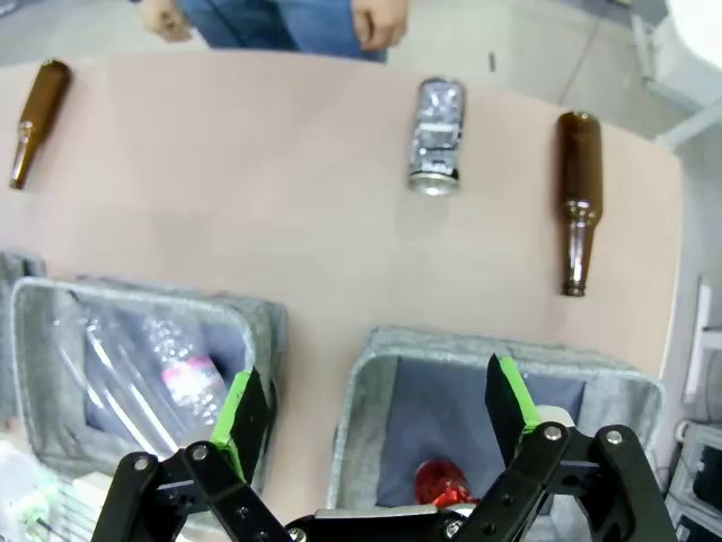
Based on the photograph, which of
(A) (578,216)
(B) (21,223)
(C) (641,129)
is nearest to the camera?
(A) (578,216)

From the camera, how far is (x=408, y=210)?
0.427 meters

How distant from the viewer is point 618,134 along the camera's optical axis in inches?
15.68

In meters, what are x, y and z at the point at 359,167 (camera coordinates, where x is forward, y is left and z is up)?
(0.439, 0.002, 0.121)

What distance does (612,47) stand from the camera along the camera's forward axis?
118.2cm

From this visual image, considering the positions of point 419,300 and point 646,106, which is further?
point 646,106

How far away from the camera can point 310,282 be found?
1.434ft

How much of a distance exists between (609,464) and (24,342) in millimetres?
550

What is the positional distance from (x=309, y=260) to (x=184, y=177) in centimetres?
19.9

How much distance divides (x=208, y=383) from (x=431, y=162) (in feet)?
1.090

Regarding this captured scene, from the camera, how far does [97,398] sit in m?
0.434

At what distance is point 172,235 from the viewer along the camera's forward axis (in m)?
0.467

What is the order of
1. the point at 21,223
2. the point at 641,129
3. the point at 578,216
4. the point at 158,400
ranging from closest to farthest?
the point at 578,216, the point at 158,400, the point at 21,223, the point at 641,129

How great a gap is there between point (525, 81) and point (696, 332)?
1080mm

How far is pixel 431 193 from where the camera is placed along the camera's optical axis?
0.425 metres

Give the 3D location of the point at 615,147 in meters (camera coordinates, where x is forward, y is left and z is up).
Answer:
(0.398, -0.295, 0.153)

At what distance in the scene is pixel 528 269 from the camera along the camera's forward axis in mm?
405

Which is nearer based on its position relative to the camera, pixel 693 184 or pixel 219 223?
pixel 219 223

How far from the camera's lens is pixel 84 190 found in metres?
0.498

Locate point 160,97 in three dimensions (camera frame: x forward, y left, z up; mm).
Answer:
(489, 280, 253)

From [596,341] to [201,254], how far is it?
455mm

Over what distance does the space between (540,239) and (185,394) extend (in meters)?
0.424

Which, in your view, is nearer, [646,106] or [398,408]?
[398,408]
